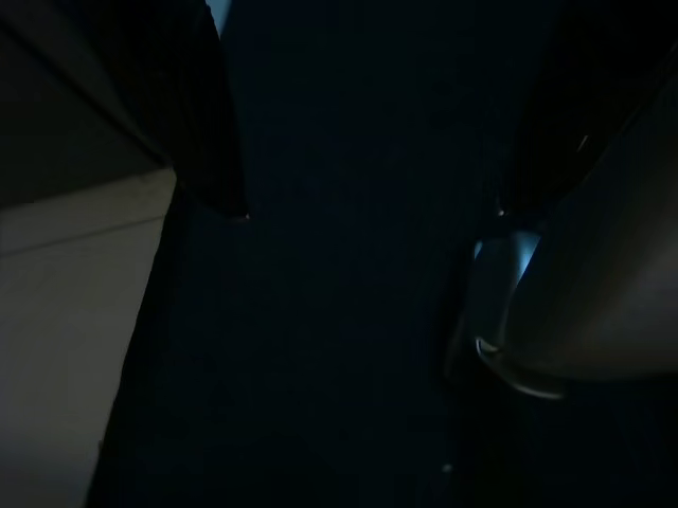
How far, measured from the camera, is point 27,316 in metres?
0.806

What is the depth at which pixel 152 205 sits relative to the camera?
2.665ft

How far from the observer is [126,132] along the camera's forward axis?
0.782m

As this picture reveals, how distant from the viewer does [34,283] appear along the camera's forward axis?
82.5 cm

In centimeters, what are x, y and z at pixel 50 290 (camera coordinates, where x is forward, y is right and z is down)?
(81.5, -56.5, 6.0)

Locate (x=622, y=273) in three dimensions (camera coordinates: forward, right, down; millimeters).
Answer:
(159, 108, 5)

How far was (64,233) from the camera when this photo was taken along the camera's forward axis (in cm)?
83.7

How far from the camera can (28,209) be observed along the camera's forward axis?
86.8 cm

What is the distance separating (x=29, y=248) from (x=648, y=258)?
3.321 ft

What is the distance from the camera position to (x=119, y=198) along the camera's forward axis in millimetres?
828

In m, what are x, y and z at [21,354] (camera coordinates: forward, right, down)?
(0.785, -0.599, 0.177)

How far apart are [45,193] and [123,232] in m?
0.219

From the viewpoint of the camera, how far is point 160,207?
2.655 feet

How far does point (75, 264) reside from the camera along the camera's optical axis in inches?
32.23

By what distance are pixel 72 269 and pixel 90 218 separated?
0.346 feet
